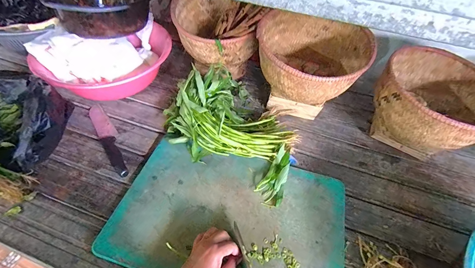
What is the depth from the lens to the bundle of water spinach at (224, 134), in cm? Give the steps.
Edge pixels: (163, 110), (284, 193)
Physical size across the line of sight: about 35.3 cm
Size in the image = sqrt((284 - 163)^2 + (193 - 110)^2) = 147 px
Focal length: about 250 px
Distance from the camera = focal length * physical size / size in the image = 250 * 35.3 / 147 = 60.0 cm
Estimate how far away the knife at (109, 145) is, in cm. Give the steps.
Edge pixels: (96, 104), (124, 177)
Physical size across the line of sight: about 19.3 cm
Size in the image = sqrt((124 - 96)^2 + (177 - 104)^2) = 78 px
Distance from the camera = focal length * physical size / size in the image = 250 * 19.3 / 78 = 61.9 cm
